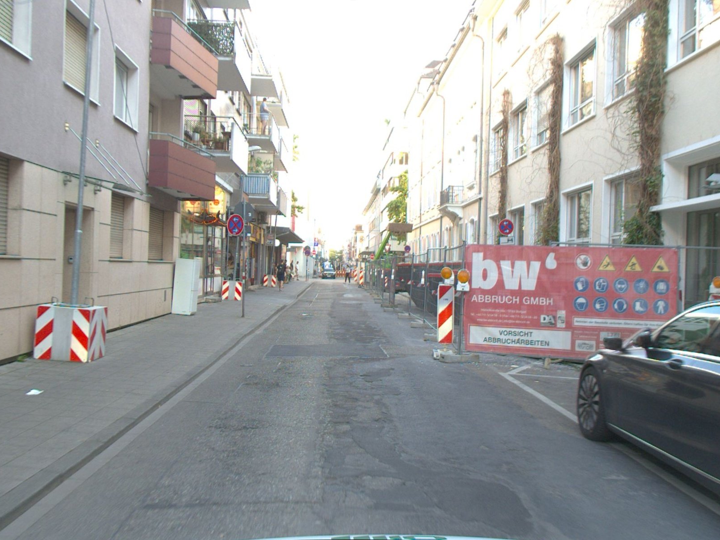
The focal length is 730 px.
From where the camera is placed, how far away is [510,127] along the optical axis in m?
30.4

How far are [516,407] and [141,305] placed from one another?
10.8 metres

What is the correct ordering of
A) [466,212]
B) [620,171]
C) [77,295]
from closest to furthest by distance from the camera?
[77,295] < [620,171] < [466,212]

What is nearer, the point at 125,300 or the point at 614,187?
the point at 125,300

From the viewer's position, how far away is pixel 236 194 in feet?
105

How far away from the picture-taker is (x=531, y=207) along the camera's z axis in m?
26.8

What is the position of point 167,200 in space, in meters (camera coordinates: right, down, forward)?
(-5.08, -1.75, 19.13)

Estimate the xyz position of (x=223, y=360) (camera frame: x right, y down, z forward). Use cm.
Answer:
(-236, 149, 1254)

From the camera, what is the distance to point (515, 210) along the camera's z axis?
96.1 feet

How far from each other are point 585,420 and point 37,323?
7756mm

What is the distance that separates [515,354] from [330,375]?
3.50 metres

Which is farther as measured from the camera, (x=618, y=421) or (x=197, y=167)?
(x=197, y=167)

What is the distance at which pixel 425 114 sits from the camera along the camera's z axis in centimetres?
5635

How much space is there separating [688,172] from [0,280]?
1356cm

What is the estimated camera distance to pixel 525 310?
485 inches

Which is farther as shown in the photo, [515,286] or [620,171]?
[620,171]

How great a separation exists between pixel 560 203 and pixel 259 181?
1646 cm

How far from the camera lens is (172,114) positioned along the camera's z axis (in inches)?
807

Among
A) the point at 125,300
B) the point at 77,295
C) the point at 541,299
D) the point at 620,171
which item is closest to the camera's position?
the point at 77,295

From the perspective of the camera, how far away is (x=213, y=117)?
2709cm

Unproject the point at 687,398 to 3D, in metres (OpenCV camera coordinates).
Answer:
(2.29, 0.85, 5.11)

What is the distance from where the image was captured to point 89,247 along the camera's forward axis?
13429mm

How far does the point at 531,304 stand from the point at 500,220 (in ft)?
61.0
